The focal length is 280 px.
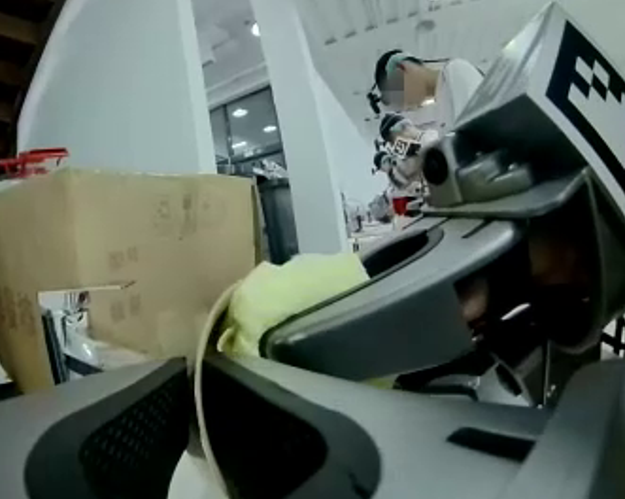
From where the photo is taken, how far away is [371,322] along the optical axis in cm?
10.0

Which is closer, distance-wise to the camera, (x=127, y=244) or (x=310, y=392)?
(x=310, y=392)

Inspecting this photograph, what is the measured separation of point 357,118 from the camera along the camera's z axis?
14.316ft

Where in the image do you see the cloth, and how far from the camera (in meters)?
(303,290), 0.124 meters

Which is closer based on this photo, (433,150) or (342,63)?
(433,150)

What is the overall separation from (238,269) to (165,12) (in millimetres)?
997

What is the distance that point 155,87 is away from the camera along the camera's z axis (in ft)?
2.664

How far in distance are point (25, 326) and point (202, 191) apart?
41.4 cm

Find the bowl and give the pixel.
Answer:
[199, 416]

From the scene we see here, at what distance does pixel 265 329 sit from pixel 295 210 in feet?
5.068

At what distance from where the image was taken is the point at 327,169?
1.554m

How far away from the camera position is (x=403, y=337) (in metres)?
0.100

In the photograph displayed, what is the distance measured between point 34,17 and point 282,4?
146.2 centimetres

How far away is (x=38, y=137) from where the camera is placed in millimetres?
1079

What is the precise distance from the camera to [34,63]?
81.3 cm

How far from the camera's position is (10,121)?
2.992 feet

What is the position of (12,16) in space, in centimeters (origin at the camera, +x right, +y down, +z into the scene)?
(-136.1, -117.0, 57.7)

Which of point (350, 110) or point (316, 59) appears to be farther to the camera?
point (350, 110)

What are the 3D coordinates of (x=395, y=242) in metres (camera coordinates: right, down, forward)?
(0.043, -0.003, 0.155)
